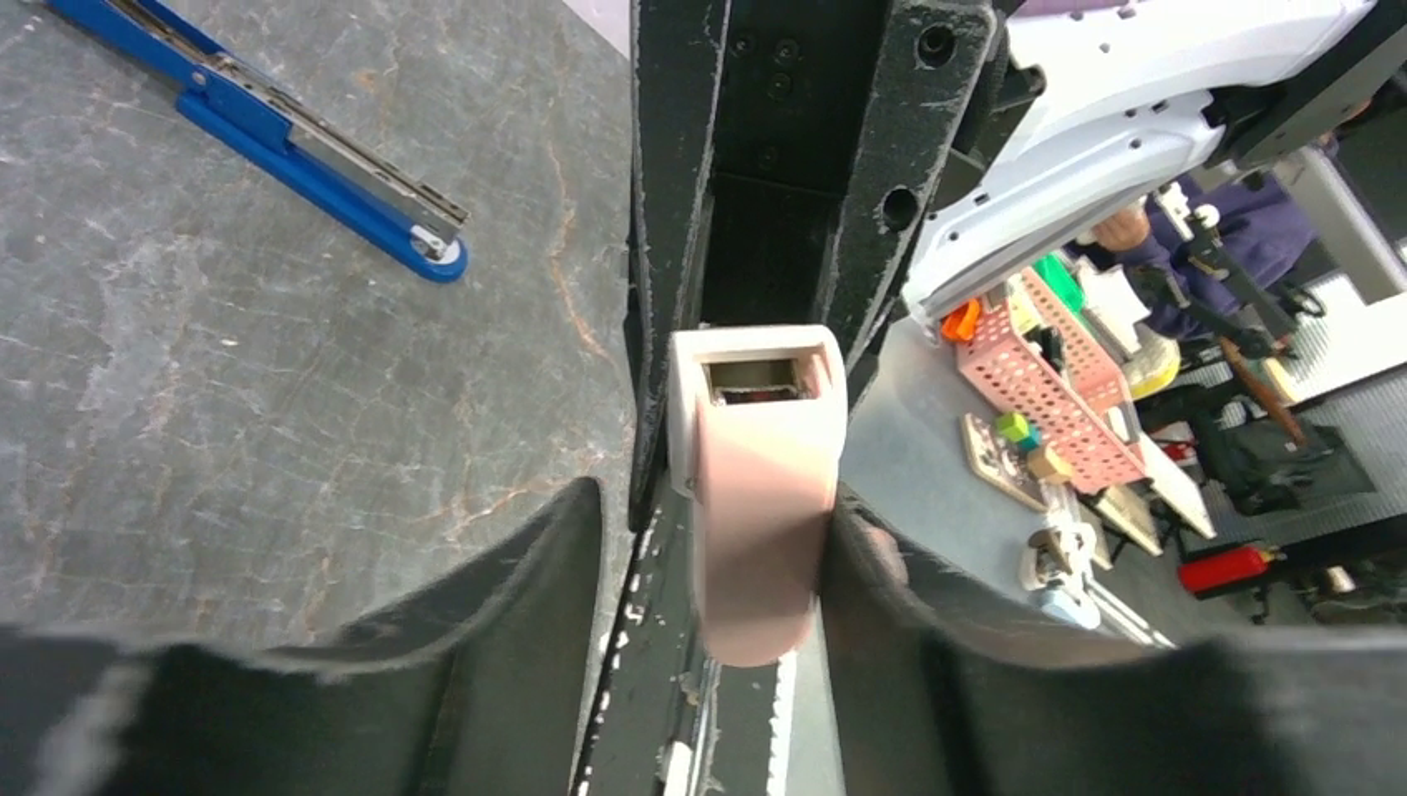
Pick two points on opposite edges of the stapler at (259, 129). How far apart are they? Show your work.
Actual size ~ 4.0 cm
Edges: (242, 155), (286, 91)
Size in pixels = sqrt((286 - 242)**2 + (155 - 91)**2) = 78 px
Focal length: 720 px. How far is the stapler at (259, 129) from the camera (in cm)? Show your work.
Depth = focal length * actual size / size in pixels = 720 * 4.0 / 78 = 36.9 cm
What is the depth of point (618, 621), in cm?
38.6
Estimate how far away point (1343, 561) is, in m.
3.23
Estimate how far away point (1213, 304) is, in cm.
131.6
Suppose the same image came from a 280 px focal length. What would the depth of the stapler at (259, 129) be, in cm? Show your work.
Depth = focal length * actual size / size in pixels = 280 * 4.0 / 78 = 14.4 cm
